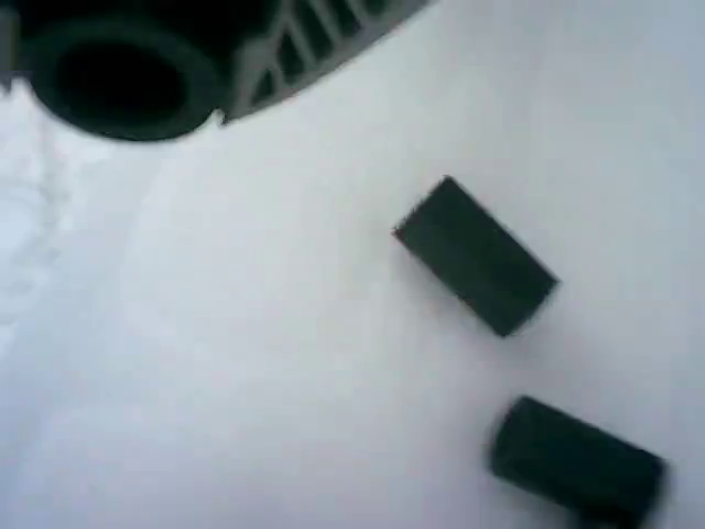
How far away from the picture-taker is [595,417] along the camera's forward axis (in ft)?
0.88

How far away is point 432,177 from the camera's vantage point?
247 mm

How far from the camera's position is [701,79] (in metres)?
0.24

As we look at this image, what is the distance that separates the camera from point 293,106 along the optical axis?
24.2cm

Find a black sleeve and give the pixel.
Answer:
[121,73]
